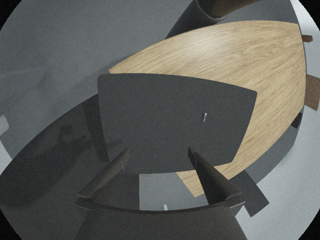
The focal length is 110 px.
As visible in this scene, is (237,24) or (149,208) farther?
(149,208)

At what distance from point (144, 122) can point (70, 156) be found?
1.220 ft

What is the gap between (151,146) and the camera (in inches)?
12.05

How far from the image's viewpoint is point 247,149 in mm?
389

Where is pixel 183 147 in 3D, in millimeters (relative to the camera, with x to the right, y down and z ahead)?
(66, 79, 321)

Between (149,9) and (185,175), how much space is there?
1.197 meters

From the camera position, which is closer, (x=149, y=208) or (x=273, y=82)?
(x=273, y=82)

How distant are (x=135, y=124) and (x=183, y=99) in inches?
5.12

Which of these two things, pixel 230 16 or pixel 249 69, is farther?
pixel 230 16

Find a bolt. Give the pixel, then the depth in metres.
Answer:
[204, 116], 0.282 metres

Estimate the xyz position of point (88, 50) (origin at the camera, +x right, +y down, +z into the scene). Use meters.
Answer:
(-0.624, -0.608, 0.725)

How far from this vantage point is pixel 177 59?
22.2 cm

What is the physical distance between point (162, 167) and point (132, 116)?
0.194 metres

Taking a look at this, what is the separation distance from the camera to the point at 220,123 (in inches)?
12.01

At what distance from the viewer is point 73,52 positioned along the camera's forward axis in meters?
0.699

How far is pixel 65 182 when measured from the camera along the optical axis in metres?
0.265

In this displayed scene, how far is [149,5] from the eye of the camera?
624mm

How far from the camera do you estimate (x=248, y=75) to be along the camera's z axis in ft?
0.825
